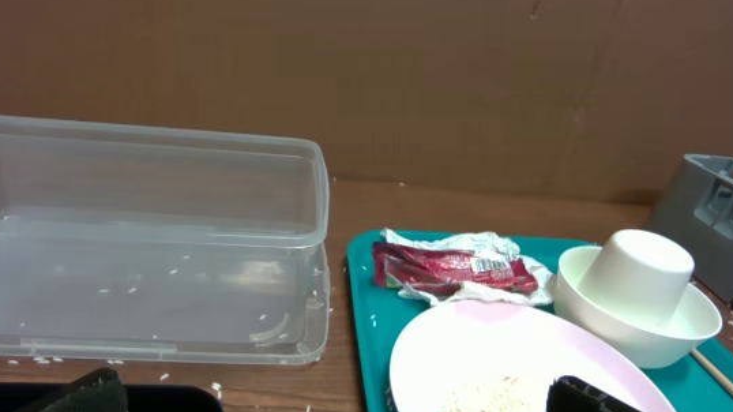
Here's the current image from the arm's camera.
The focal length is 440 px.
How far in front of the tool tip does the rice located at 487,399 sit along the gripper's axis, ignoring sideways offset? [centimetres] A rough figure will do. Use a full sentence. Along the tool axis, the rice located at 487,399 sits beyond the tool tip by 15 centimetres.
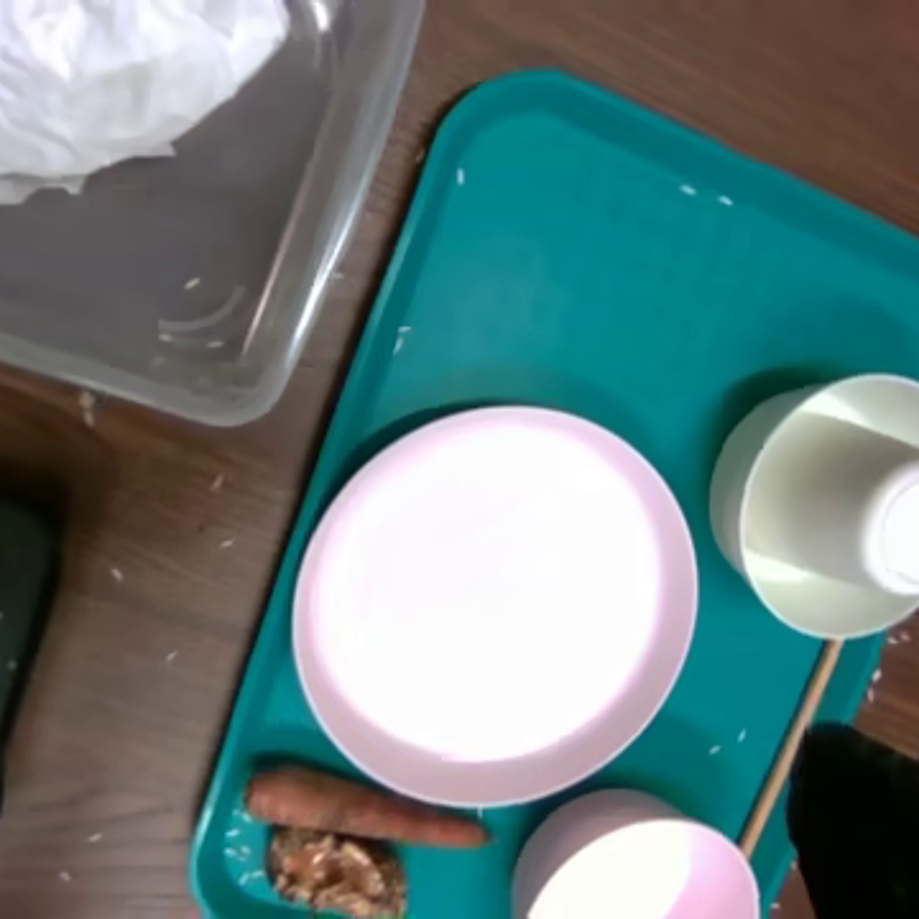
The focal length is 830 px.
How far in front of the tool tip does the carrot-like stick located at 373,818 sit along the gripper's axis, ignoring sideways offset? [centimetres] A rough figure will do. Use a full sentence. Along the tool axis, the carrot-like stick located at 373,818 sits beyond the tool tip by 19 centimetres.
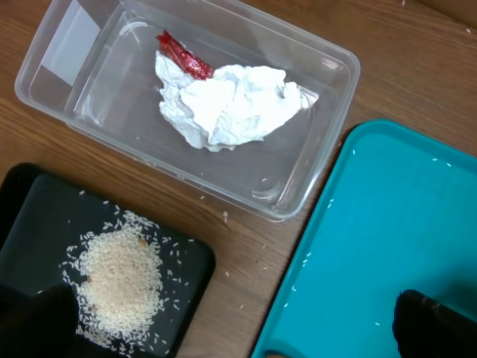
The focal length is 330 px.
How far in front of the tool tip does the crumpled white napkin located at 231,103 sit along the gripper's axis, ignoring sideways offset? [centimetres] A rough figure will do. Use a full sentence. Along the tool axis, the crumpled white napkin located at 231,103 sits beyond the tool tip by 32 centimetres.
